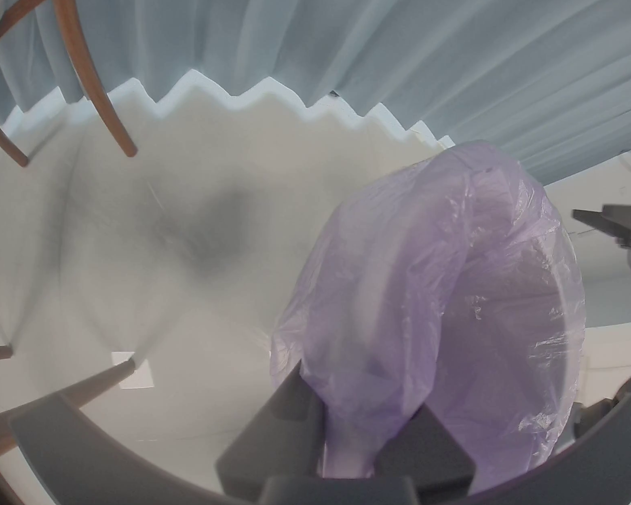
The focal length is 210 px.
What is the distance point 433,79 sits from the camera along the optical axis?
1.391ft

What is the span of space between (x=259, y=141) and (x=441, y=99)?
0.55 m

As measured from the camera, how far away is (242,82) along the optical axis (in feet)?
1.28

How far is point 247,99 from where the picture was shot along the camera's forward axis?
45.1cm

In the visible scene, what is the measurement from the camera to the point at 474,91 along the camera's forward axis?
0.45 metres

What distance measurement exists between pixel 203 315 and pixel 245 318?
0.08 m

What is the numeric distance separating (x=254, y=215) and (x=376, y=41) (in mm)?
502

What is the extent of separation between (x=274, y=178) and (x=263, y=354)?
37.5 cm

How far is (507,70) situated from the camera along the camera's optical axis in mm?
328

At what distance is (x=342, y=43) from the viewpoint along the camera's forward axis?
0.957 ft

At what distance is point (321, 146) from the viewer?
51.7cm

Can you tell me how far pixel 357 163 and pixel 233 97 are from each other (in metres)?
0.38

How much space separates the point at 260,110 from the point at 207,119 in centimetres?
13.6

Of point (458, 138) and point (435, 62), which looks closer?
point (435, 62)

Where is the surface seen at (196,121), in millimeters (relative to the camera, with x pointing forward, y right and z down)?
(400, -286, -294)

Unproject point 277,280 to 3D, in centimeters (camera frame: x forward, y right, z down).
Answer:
(43.0, -7.8, 5.7)

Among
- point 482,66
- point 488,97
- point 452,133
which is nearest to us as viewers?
point 482,66

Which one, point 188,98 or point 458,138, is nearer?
point 188,98

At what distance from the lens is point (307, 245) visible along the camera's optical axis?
467 mm

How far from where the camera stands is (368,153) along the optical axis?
57.9cm

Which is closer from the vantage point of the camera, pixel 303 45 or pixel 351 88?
pixel 303 45

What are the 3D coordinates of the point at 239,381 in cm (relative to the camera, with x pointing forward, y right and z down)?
(37.0, -15.1, 25.1)

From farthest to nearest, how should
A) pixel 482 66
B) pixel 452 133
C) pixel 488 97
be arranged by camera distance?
pixel 452 133, pixel 488 97, pixel 482 66
